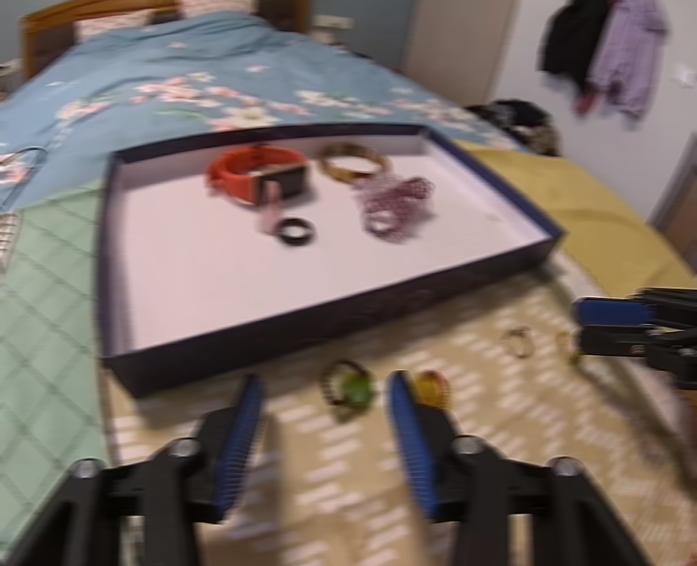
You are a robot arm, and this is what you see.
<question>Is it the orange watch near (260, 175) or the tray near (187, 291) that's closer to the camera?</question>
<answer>The tray</answer>
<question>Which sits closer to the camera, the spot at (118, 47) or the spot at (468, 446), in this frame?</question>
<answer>The spot at (468, 446)</answer>
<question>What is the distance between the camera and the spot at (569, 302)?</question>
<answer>219mm</answer>
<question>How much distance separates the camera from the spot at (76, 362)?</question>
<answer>120mm</answer>
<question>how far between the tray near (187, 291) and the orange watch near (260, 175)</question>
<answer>89mm</answer>
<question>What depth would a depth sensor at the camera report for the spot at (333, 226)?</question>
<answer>222mm</answer>
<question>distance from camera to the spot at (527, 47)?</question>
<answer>1391mm</answer>
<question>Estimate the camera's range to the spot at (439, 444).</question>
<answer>79mm</answer>
